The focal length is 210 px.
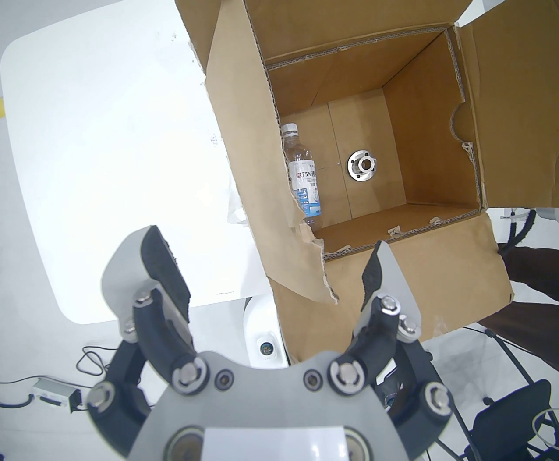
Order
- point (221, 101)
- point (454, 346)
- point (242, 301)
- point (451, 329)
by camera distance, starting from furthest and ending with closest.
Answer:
1. point (454, 346)
2. point (242, 301)
3. point (451, 329)
4. point (221, 101)

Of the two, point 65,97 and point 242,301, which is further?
point 242,301

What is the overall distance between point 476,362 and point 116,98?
2.063m

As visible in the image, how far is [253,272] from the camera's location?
0.424m

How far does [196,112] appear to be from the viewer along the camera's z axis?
0.369 metres

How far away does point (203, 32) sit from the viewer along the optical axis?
17.6cm

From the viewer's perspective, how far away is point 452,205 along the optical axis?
31.4cm

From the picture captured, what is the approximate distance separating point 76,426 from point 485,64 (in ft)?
7.163

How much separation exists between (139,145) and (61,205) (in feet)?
0.651

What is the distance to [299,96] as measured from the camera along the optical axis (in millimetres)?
319

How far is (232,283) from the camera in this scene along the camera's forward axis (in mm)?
424

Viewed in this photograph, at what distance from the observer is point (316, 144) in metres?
0.390

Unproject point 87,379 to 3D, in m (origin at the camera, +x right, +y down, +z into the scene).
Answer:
(-1.070, 0.832, 1.028)

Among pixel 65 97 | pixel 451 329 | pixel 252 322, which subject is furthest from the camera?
pixel 252 322

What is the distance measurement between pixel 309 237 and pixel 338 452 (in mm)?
121

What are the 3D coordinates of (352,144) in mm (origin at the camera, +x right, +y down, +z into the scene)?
(136, -161, 395)

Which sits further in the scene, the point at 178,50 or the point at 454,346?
the point at 454,346

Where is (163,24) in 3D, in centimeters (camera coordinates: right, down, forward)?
(-20.6, -36.7, 33.9)

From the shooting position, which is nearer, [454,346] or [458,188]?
[458,188]

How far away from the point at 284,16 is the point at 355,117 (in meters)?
0.246

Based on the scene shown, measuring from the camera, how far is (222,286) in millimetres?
422

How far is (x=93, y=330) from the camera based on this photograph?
1.001 metres

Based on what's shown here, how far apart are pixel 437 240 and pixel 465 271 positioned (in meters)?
0.048
